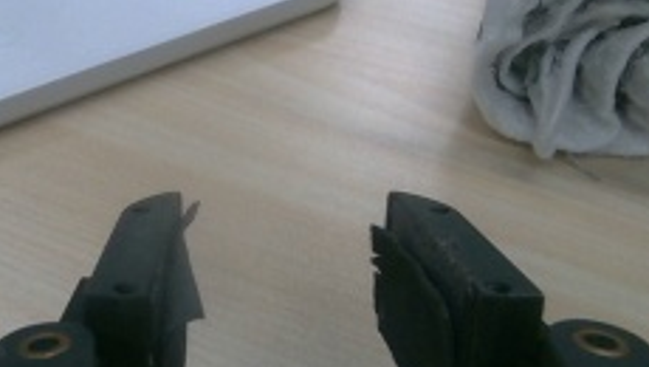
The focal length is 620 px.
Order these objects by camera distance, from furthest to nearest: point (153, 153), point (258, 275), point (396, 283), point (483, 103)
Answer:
point (483, 103) > point (153, 153) > point (258, 275) > point (396, 283)

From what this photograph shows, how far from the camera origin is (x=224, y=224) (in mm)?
155

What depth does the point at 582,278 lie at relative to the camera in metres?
0.160

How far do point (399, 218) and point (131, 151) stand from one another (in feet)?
0.316

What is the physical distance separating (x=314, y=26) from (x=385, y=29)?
25 mm

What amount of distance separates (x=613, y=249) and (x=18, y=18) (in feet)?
0.614

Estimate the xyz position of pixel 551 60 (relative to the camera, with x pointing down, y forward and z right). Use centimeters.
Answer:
(-3.4, 18.2, 6.1)

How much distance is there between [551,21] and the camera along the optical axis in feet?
0.588

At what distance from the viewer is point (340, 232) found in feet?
0.522

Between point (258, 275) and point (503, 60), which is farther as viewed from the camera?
point (503, 60)

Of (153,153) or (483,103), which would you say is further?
(483,103)

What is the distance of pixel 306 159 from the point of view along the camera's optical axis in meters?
0.175

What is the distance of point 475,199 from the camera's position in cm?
17.4

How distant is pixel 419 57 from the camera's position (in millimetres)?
216

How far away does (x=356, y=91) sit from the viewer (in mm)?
199

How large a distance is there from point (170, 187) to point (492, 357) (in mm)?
108

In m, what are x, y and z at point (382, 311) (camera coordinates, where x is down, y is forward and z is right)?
(0.022, 0.105, 0.009)

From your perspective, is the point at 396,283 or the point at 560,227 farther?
the point at 560,227

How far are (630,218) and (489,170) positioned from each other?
37mm

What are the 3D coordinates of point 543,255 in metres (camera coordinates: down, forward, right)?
(0.018, 0.164, 0.054)

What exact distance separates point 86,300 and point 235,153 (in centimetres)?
10.9

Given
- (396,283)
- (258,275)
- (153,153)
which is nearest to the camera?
(396,283)

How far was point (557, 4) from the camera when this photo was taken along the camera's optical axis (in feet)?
0.587
